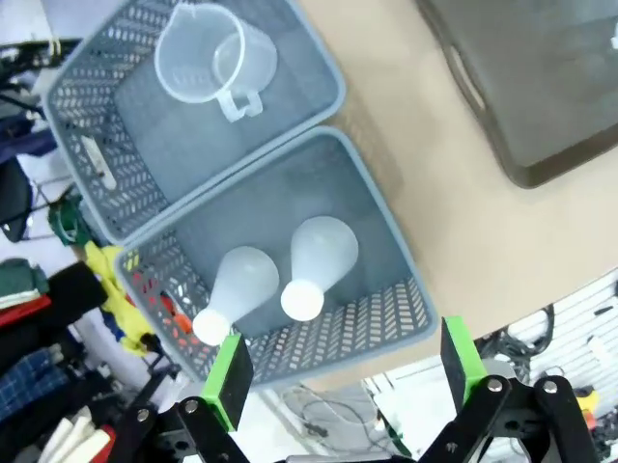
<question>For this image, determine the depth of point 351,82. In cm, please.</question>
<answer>37</answer>
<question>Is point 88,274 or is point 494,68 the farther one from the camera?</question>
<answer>point 88,274</answer>
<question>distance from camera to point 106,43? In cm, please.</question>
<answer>31</answer>
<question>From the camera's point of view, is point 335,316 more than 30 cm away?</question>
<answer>Yes.</answer>
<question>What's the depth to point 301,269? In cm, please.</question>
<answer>36</answer>
